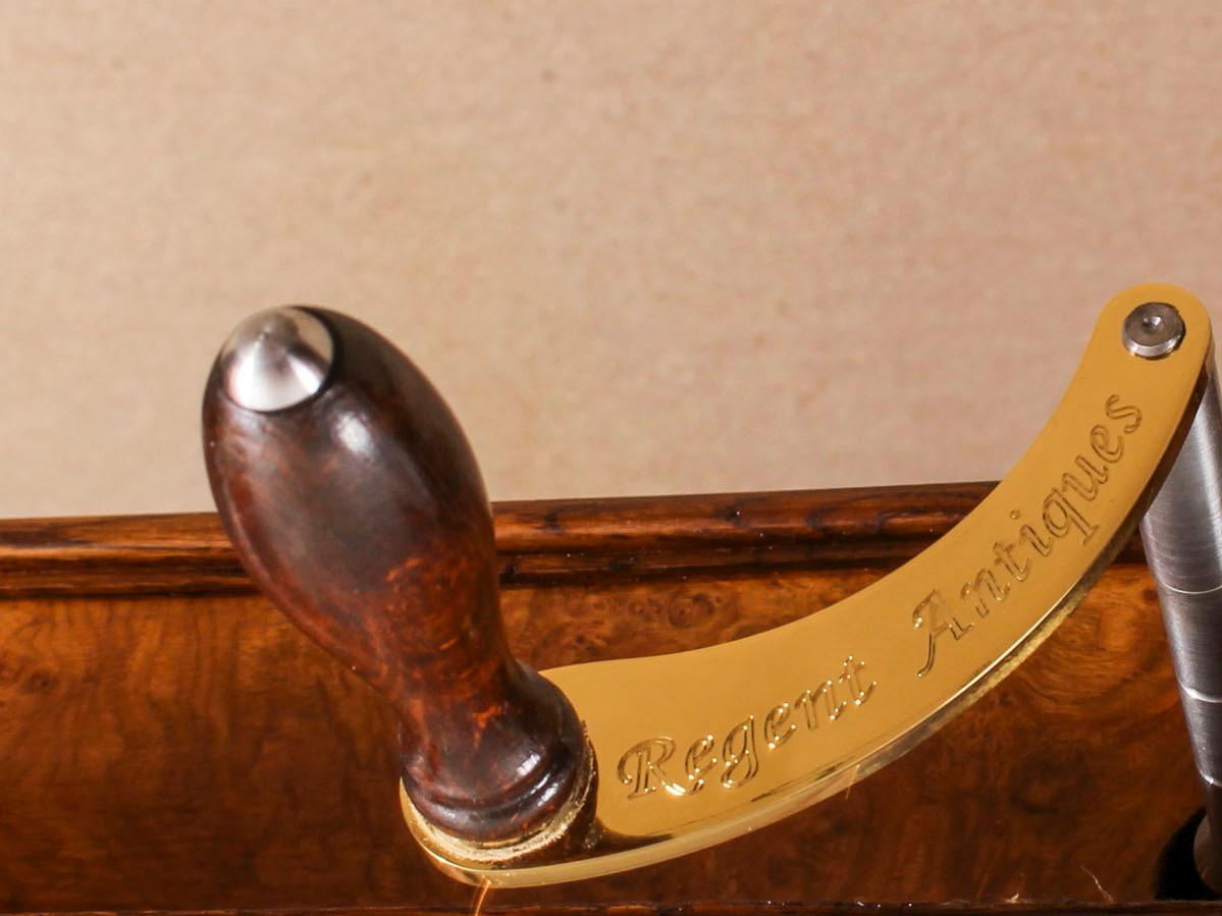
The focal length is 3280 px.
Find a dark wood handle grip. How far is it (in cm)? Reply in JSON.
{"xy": [385, 560], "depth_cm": 41.9}
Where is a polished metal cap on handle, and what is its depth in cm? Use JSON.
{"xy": [276, 359], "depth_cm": 39.9}
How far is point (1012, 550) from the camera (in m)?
0.463
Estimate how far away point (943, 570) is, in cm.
46.6
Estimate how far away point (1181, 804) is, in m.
0.564
